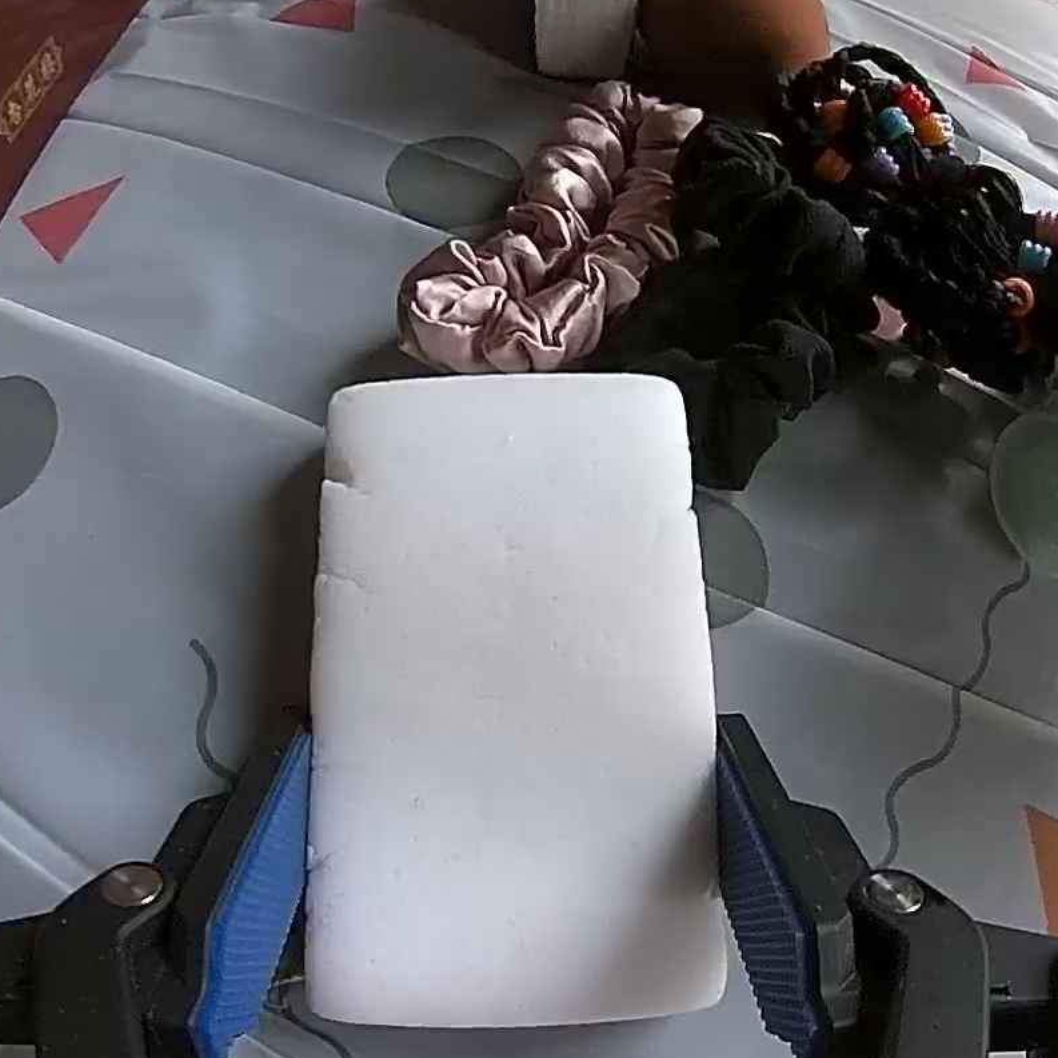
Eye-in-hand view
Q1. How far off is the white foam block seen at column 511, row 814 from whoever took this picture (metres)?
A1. 0.10

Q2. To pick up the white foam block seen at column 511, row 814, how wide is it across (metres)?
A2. 0.06

